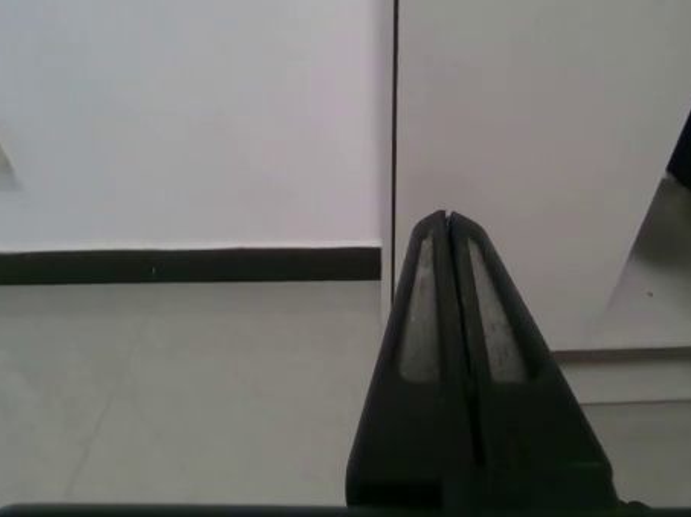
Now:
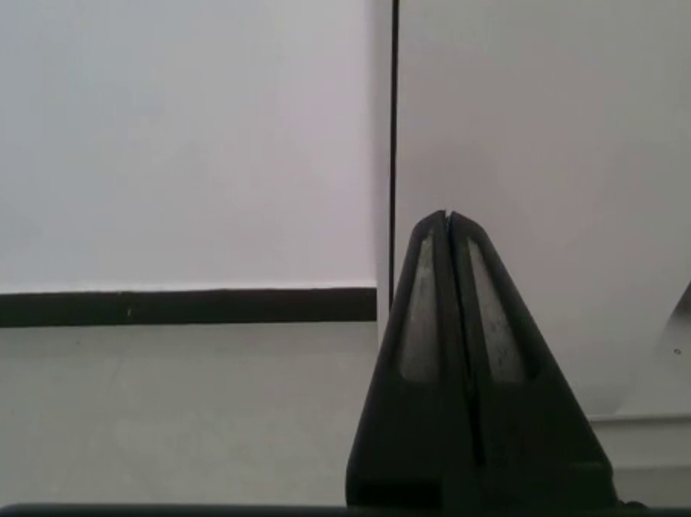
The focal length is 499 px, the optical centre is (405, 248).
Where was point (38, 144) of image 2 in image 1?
[81, 109]
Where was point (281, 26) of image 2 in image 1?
[298, 2]
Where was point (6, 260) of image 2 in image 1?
[45, 220]
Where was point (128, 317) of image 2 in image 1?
[154, 275]
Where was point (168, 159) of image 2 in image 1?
[195, 124]
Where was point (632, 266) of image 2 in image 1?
[597, 193]
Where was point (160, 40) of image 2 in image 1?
[193, 14]
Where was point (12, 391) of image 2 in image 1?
[51, 338]
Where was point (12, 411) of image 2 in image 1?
[52, 354]
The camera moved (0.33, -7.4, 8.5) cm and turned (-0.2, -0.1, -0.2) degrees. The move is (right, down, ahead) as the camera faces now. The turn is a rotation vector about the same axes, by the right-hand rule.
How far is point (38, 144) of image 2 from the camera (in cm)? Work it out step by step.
Same point in image 1: (81, 109)
Lens distortion: small
With the camera's turn undone = (81, 109) rotated by (0.2, 0.1, 0.2) degrees = (82, 106)
Shift in x = 82 - 38 = 44 px
Pixels from centre = 82 - 405 = -323 px
Depth = (focal length * move right - pixels from centre * move ahead) / shift = (499 * 0.33 - (-323) * 8.5) / 44 = (164.67 - (-2745.5)) / 44 = 2910.17 / 44 = 66.1 cm
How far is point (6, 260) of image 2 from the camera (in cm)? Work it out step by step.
Same point in image 1: (45, 220)
Lens distortion: small
With the camera's turn undone = (45, 220) rotated by (0.2, 0.1, 0.2) degrees = (46, 217)
Shift in y = 217 - 260 = -43 px
Pixels from centre = 217 - 248 = -31 px
Depth = (focal length * move down - pixels from centre * move ahead) / shift = (499 * (-7.4) - (-31) * 8.5) / (-43) = (-3692.6 - (-263.5)) / (-43) = -3429.1 / (-43) = 79.7 cm
